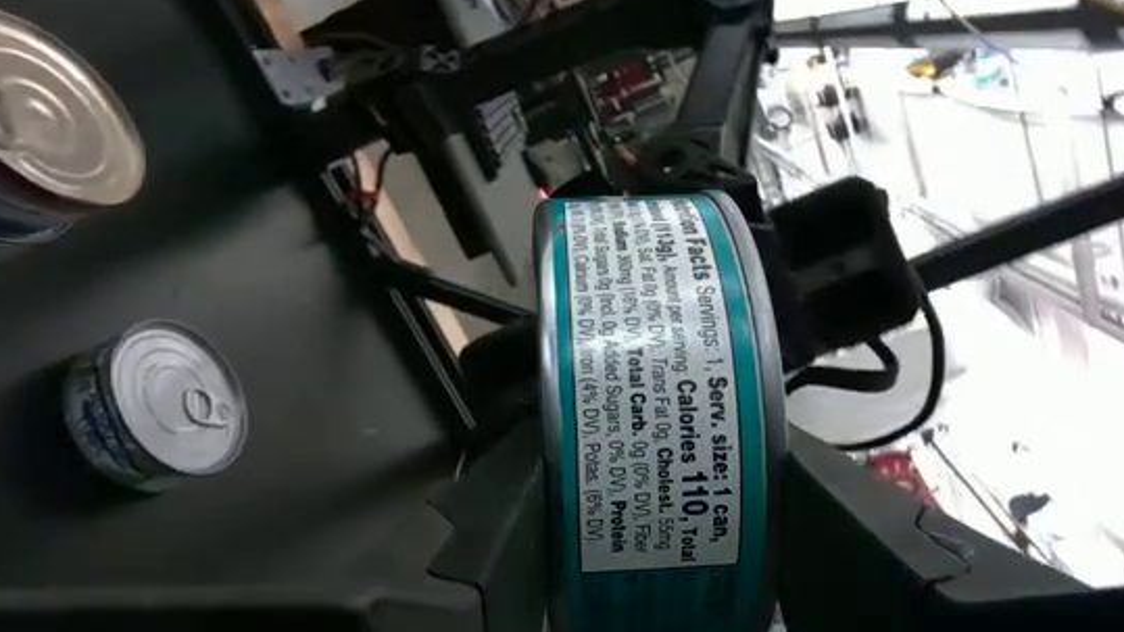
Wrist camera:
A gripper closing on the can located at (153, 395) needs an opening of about 3.3 in.
